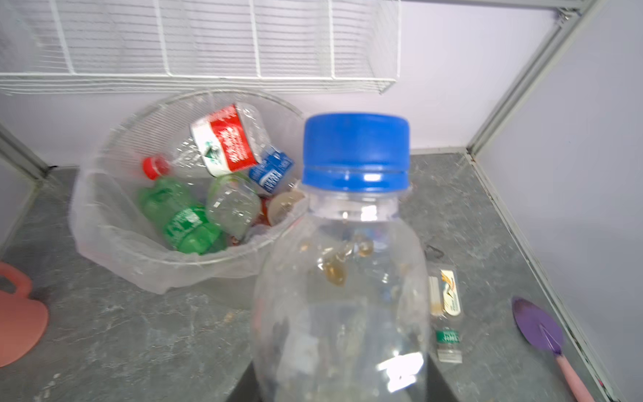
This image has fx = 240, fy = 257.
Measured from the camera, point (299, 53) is 50 cm away.
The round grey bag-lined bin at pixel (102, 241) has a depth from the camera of 25 cm.
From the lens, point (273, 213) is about 35 cm away.
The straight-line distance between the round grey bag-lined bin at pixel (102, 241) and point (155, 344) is 29 cm.
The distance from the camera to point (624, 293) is 43 cm.
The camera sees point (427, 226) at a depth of 61 cm.
